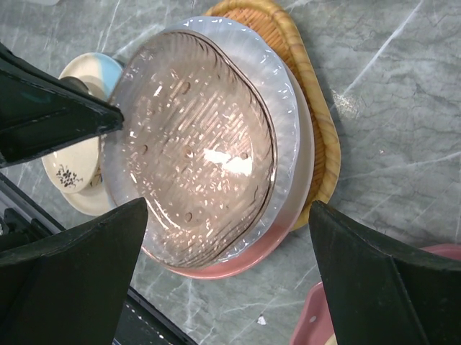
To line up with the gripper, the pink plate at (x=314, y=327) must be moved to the left in this image.
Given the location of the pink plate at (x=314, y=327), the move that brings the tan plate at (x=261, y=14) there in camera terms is 4.1 cm to the right, 24.6 cm down and 0.1 cm back.
